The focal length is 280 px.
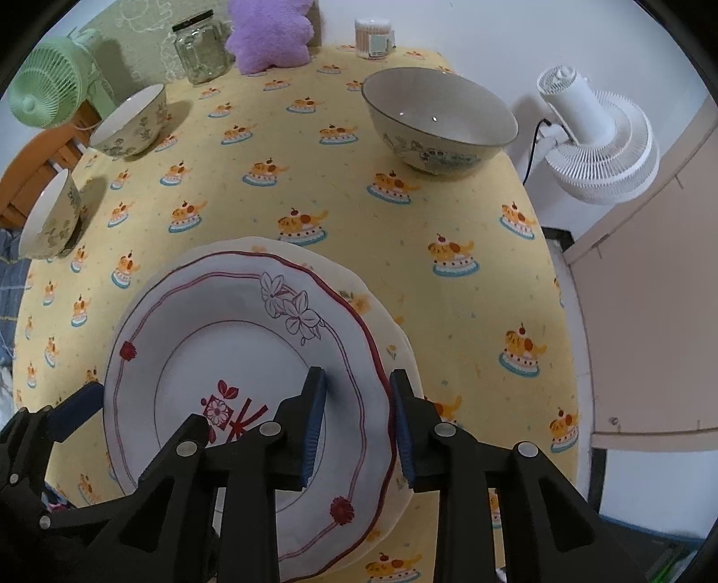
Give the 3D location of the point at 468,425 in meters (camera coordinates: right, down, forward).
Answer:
(0.073, 0.077, 0.159)

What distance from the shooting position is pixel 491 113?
0.571 feet

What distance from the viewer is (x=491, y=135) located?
0.178 m

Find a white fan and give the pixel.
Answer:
(592, 138)

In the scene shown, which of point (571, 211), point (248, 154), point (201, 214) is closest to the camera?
point (201, 214)

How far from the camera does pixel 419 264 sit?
19.2cm

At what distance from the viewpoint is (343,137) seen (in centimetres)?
23.4

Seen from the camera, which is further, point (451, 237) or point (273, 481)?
point (451, 237)

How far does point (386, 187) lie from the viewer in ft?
0.701

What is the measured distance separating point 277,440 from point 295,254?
0.103 meters

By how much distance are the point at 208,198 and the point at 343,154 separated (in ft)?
0.427

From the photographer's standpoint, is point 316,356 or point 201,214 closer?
point 316,356

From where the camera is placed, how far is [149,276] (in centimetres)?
19.0

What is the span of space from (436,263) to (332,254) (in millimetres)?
75

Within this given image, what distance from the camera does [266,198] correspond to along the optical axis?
0.690 feet

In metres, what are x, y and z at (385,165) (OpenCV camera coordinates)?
(0.025, -0.126, 0.222)

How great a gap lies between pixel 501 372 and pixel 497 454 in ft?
0.380

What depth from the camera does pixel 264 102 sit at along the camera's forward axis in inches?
10.25
